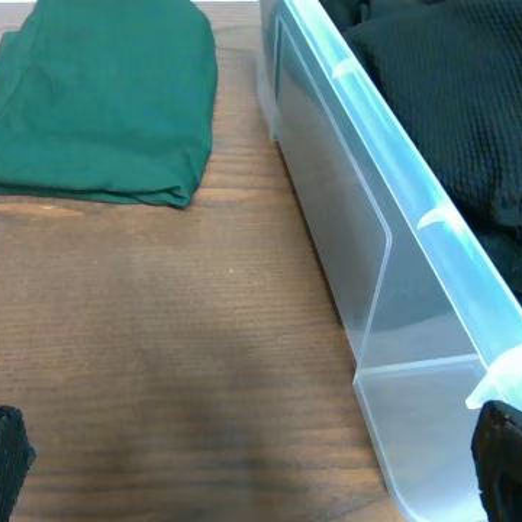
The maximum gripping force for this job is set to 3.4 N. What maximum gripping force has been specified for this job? The maximum gripping force specified is 3.4 N.
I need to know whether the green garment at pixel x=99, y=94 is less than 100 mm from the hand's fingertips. No
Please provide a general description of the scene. A folded green cloth item rests on a brown wood-grain surface. To its right stands a translucent plastic bin holding dark, textured fabric. Black gripper tips are visible at the lower left and lower right edges.
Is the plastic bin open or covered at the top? The plastic bin is open at the top.
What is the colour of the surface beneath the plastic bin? Brown, with a wood grain
